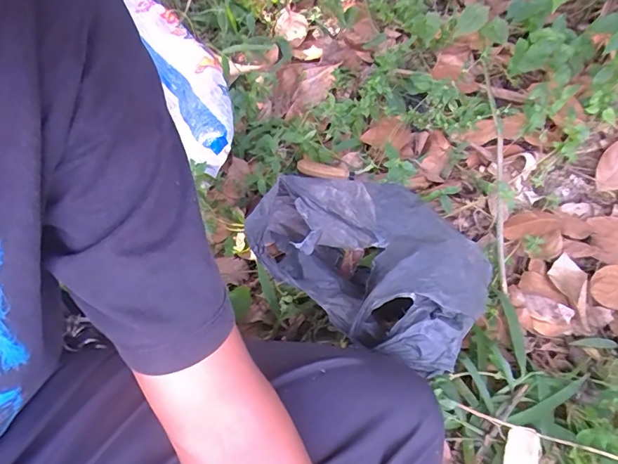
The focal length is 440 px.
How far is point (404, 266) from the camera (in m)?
0.457
